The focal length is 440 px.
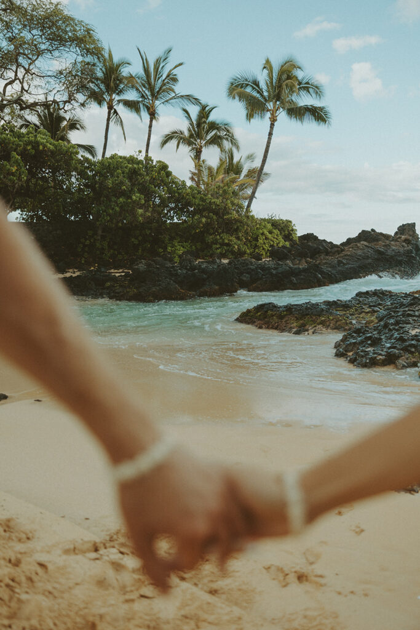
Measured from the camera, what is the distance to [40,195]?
18984mm

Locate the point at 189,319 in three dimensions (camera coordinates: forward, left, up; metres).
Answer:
(10.40, 0.48, -0.11)

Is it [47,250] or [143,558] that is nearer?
[143,558]

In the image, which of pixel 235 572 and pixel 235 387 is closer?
pixel 235 572

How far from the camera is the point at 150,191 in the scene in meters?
19.7

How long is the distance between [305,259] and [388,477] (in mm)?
22207

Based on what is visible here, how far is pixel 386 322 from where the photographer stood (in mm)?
6520

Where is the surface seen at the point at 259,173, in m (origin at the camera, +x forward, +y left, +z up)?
(23.27, -2.66, 7.53)

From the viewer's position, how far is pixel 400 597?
52.5 inches

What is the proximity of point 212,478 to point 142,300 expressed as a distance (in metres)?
13.8

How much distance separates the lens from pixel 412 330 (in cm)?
603

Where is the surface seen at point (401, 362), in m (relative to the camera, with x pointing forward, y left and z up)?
(5.02, -2.20, -0.54)

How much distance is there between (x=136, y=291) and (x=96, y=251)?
256 inches

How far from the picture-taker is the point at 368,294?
35.3 ft

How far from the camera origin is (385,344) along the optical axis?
5590 millimetres

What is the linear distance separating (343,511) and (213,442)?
3.39 ft

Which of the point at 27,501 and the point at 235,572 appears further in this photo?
the point at 27,501

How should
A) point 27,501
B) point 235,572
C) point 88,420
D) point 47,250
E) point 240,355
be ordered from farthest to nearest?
point 47,250, point 240,355, point 27,501, point 235,572, point 88,420

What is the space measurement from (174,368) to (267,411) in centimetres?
195

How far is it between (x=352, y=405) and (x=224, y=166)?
28629 mm

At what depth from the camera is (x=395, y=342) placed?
557cm

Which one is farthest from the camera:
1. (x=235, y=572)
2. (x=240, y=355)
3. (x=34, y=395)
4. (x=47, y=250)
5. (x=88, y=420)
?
(x=47, y=250)

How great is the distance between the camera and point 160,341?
729 centimetres
